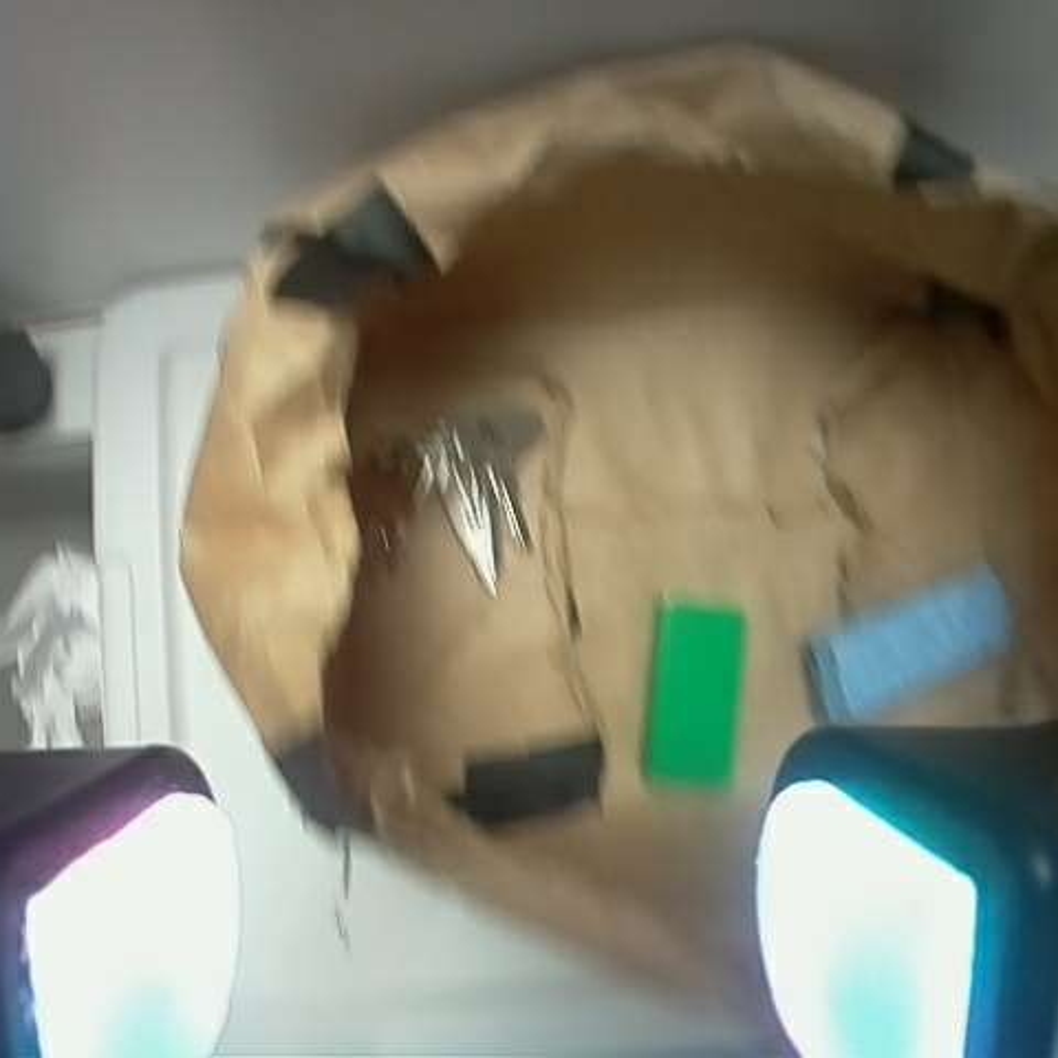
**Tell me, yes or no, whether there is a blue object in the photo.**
Yes

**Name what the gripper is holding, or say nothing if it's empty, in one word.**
Nothing

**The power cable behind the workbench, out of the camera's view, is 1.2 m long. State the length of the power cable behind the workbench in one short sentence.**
The power cable is 1.2 m long.

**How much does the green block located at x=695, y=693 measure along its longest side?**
Approximately 62 mm

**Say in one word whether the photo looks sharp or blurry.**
Blurry

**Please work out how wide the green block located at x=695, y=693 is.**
Approximately 31 mm

